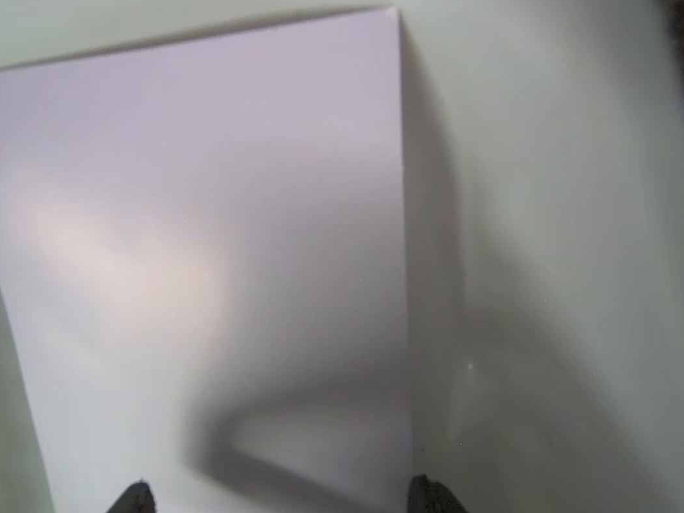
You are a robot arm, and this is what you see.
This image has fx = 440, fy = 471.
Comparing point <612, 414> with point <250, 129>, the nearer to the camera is point <250, 129>.
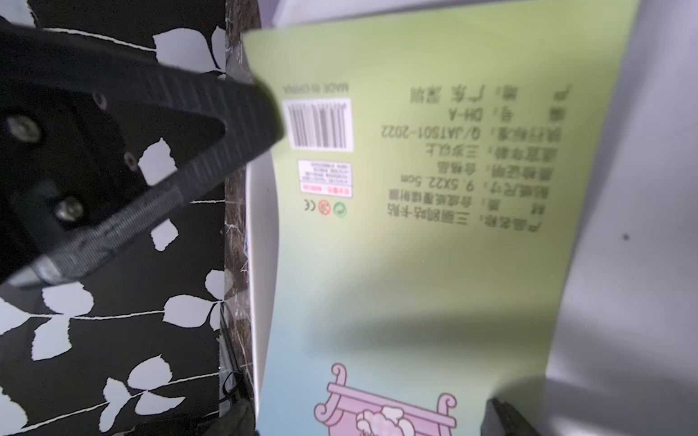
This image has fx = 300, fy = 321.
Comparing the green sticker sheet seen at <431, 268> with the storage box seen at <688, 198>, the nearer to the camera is the storage box.
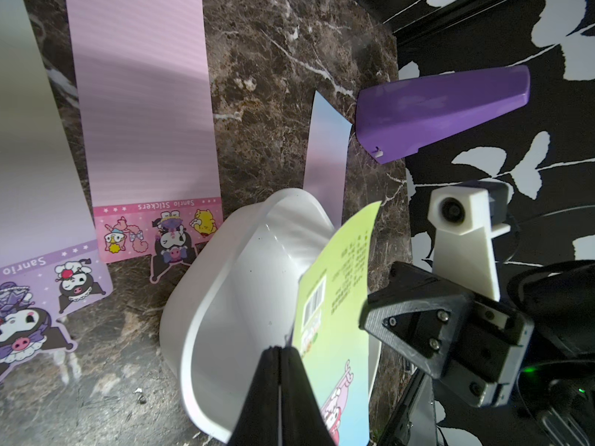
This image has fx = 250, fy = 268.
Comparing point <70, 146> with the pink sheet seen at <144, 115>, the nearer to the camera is point <70, 146>.
